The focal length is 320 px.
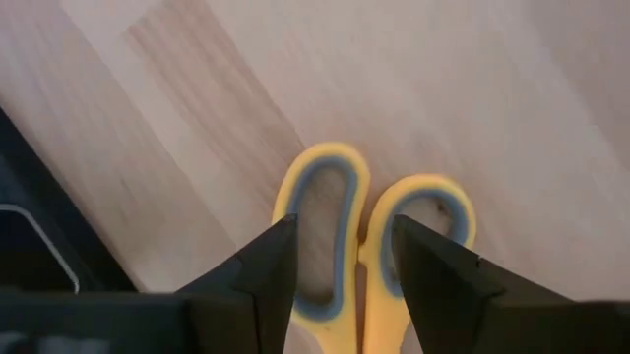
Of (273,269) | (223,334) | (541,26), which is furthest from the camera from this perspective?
(541,26)

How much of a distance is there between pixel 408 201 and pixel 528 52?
0.223 ft

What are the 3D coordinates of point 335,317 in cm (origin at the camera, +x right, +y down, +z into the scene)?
(0.8, 5.3, 11.9)

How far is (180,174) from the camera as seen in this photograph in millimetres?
126

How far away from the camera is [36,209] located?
12.2cm

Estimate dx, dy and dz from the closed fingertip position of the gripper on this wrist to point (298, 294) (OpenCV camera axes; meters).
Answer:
(-0.017, 0.028, 0.016)

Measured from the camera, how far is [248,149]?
123mm

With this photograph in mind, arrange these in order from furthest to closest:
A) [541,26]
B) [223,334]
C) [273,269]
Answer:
[541,26] → [273,269] → [223,334]

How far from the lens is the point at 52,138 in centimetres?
12.8

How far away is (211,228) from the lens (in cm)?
12.7

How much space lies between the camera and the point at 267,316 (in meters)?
0.068

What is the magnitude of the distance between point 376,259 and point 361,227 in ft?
0.042

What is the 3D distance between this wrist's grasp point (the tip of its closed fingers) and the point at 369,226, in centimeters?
1.3

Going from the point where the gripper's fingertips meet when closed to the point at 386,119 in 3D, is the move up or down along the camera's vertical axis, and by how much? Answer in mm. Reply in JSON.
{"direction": "up", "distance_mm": 40}

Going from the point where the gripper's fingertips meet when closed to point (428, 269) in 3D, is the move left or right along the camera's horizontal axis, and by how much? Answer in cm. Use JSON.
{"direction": "right", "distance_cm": 1.7}

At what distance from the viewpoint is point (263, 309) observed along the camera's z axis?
64mm

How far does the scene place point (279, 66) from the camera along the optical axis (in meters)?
0.119

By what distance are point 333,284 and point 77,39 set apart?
0.451 feet

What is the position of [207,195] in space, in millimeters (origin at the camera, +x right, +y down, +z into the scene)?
(-43, 8, 126)

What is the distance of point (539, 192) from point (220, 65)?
0.129 m

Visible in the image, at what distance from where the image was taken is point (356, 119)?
0.119 metres

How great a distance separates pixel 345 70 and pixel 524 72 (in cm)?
6.4

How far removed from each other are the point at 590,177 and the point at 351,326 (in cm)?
10.4

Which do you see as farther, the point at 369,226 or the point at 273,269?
the point at 369,226

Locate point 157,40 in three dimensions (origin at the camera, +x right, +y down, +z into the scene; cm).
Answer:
(-6.0, -5.2, 12.1)

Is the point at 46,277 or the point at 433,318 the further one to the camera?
the point at 46,277

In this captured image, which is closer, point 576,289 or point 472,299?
point 472,299
